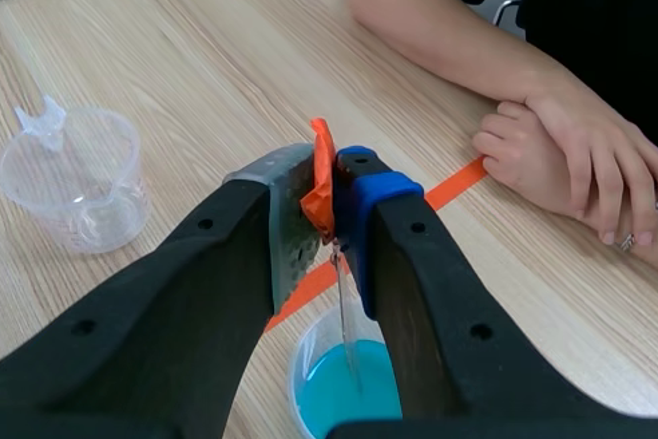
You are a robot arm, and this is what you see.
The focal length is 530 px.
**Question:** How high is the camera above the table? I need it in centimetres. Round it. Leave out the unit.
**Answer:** 40

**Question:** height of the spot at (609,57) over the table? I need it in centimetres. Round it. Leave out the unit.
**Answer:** 6

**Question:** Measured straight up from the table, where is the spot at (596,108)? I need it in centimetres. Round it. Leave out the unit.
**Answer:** 8

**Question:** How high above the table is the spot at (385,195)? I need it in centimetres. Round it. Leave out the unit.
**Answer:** 31

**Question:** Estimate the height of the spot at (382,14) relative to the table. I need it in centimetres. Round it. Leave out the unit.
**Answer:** 4

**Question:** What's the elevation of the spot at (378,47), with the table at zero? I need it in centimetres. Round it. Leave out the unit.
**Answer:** 0

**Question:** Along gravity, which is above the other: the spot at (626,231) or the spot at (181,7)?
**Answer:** spot at (626,231)

